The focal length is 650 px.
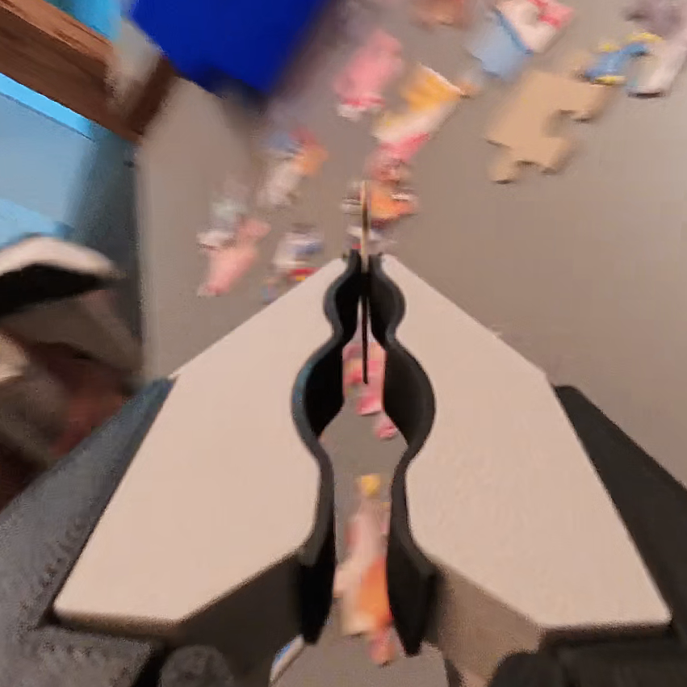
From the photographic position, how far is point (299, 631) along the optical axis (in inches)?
3.00

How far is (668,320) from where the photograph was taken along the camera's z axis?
0.166 meters

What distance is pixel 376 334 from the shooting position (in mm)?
127

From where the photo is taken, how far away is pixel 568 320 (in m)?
0.190

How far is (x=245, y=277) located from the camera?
1.215 ft

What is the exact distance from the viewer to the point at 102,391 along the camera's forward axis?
0.289m

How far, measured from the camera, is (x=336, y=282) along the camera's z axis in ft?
0.392

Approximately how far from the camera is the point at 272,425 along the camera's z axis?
0.088 meters

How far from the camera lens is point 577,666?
61mm
